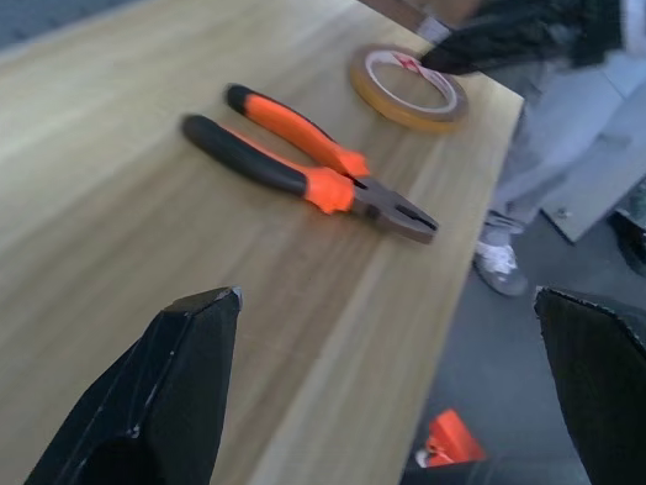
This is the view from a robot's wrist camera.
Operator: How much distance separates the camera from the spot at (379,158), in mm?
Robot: 327 mm.
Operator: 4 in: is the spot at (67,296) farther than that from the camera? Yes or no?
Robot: Yes.
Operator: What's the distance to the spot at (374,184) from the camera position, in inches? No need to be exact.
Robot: 11 in.
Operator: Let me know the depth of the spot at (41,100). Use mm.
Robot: 264 mm.
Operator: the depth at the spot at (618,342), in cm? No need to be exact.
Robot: 7 cm.
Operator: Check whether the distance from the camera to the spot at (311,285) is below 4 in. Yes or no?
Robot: No.
